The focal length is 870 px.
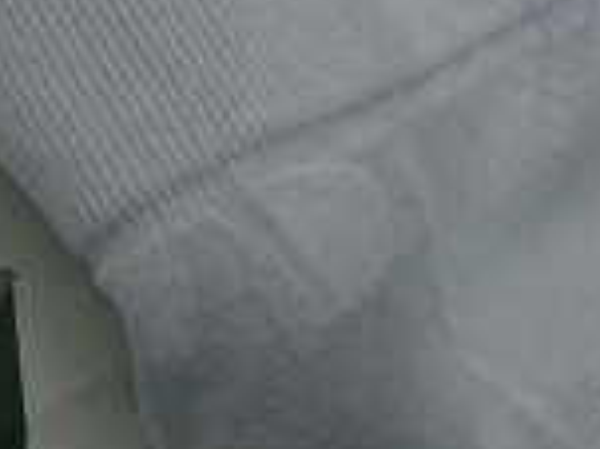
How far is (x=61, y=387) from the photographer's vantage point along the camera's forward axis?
0.145 m

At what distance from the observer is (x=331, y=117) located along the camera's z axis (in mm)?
115

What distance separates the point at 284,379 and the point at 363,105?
39 mm

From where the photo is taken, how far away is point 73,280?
0.153 metres

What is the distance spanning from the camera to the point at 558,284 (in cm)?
14.6

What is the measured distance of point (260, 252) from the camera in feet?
0.345

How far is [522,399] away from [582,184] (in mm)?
46

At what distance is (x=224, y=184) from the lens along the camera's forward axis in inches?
4.17

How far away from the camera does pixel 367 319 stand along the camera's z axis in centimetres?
11.1

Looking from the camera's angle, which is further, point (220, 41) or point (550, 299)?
point (550, 299)

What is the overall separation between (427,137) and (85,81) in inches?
2.07

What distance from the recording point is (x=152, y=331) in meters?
0.106

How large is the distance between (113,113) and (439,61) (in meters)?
0.055

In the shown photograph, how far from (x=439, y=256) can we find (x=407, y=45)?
0.032 metres

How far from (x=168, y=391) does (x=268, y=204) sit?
0.027 metres

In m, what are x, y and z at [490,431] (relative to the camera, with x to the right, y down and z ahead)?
(0.026, 0.029, 0.118)

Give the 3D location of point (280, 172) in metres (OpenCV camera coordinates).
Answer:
(-0.003, -0.006, 0.109)

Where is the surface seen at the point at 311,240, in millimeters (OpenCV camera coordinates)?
(1, 2, 108)

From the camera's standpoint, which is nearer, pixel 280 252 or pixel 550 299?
pixel 280 252

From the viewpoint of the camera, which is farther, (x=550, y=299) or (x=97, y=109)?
(x=550, y=299)

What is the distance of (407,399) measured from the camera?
0.363ft
